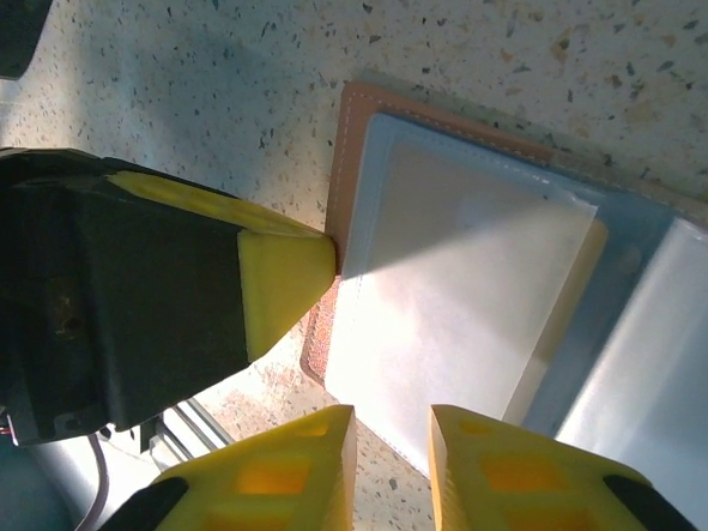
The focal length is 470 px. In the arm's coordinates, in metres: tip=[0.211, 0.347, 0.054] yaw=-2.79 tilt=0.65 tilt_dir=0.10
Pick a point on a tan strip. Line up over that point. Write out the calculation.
Tan strip: pixel (566, 302)
Going straight down, the gripper lands at: (471, 357)
Gap right in the image ~ 0.022 m
Gap up in the image ~ 0.021 m
Image right, in the arm's axes = (cos(yaw), sin(yaw)) = (cos(-2.79), sin(-2.79)) = (-0.939, -0.344)
Image up, in the arm's axes = (-sin(yaw), cos(yaw)) = (0.344, -0.939)
Move = gap right * image right + gap up * image up = 0.022 * (-0.939, -0.344) + 0.021 * (0.344, -0.939) = (-0.013, -0.027) m
New position = tip + move = (0.211, 0.347) + (-0.013, -0.027) = (0.198, 0.320) m
Distance to move = sqrt((-0.013)**2 + (-0.027)**2) = 0.030 m
Lined up to begin with (within 0.02 m)? 0.030 >= 0.02, so no
